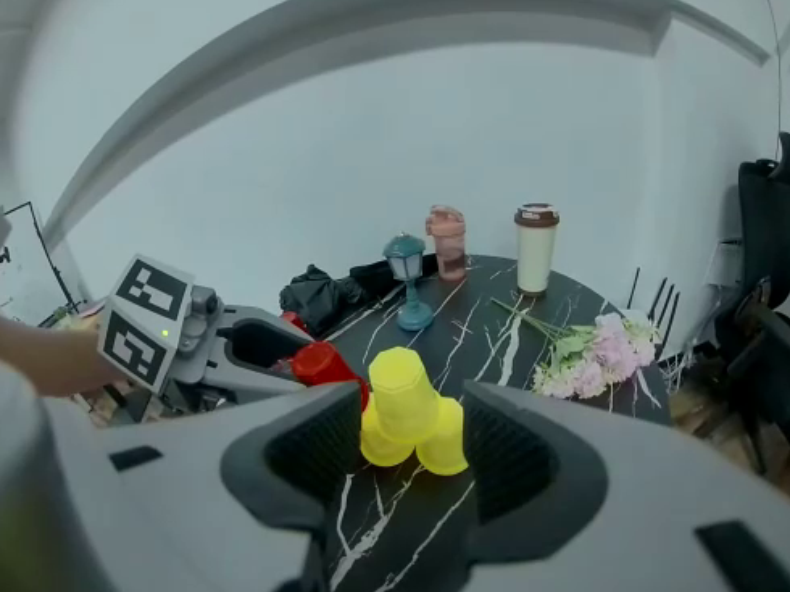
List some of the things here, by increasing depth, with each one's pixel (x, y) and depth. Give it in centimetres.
yellow plastic cup: [407, 404], 18.9 cm
yellow plastic cup: [440, 454], 21.8 cm
yellow plastic cup: [378, 449], 24.1 cm
pink flower bouquet: [584, 362], 26.6 cm
teal lantern lamp: [403, 255], 40.5 cm
white cup with brown lid: [537, 223], 42.4 cm
black bag: [320, 300], 52.4 cm
pink bottle: [447, 226], 56.6 cm

